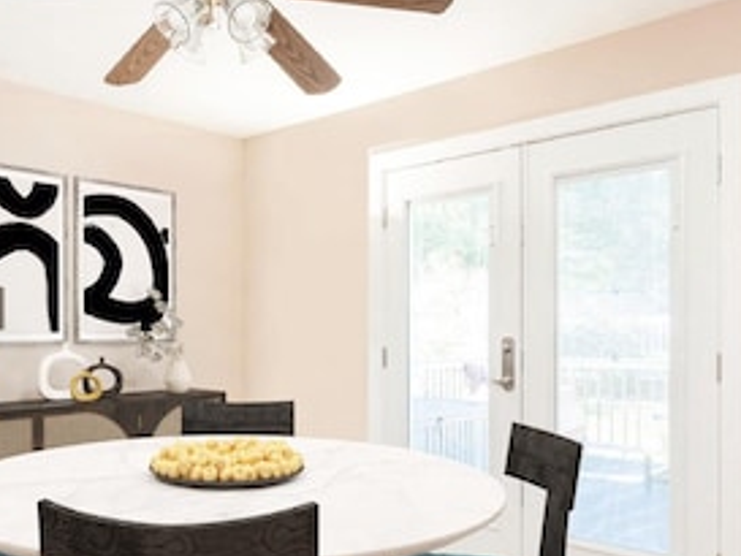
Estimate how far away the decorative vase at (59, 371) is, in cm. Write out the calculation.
Endpoints: (64, 342), (64, 400)
Actual size ~ 31.6 cm
Apparent size = 400 - 342 = 58 px
Focal length ~ 710 px
Depth = focal length * actual size / apparent size = 710 * 31.6 / 58 = 386.8 cm
